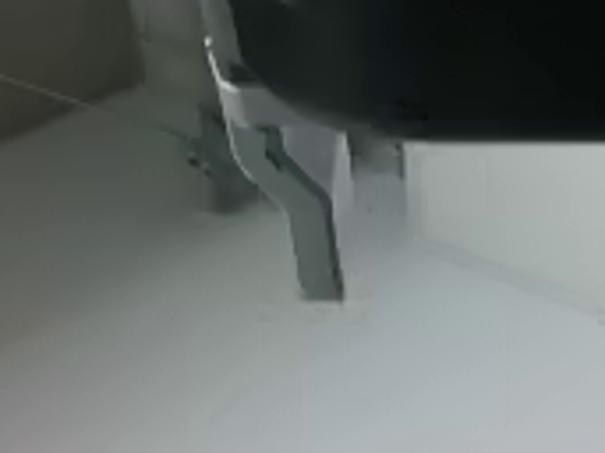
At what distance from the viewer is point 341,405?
1.616m

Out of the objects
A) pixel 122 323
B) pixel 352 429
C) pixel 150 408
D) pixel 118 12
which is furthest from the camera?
pixel 118 12

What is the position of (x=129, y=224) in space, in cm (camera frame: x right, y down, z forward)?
(-33.6, -0.4, 218.3)

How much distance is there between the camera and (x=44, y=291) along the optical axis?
200.6 centimetres

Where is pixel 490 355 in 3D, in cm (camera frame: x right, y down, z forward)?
(29.1, 20.2, 165.5)

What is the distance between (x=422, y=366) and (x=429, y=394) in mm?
72

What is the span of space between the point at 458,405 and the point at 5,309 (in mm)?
851

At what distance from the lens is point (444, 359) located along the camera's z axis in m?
1.667

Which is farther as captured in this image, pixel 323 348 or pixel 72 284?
pixel 72 284

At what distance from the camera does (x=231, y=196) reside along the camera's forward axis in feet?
7.250

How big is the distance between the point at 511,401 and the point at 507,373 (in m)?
0.069

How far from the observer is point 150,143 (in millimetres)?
2499

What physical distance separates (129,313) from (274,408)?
0.393 metres

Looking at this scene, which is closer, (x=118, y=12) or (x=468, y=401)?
(x=468, y=401)

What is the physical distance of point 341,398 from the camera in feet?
5.354

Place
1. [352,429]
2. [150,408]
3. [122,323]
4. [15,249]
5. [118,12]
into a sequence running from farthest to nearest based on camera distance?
1. [118,12]
2. [15,249]
3. [122,323]
4. [150,408]
5. [352,429]

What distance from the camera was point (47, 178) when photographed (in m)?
2.404

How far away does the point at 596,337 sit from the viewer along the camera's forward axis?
1.660 metres

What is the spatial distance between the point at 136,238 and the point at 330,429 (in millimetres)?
717

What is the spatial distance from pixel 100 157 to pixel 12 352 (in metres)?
0.707

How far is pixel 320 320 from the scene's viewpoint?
1807 mm

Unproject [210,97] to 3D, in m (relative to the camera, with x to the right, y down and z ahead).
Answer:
(-0.175, -0.249, 2.116)

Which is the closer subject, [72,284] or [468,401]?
[468,401]
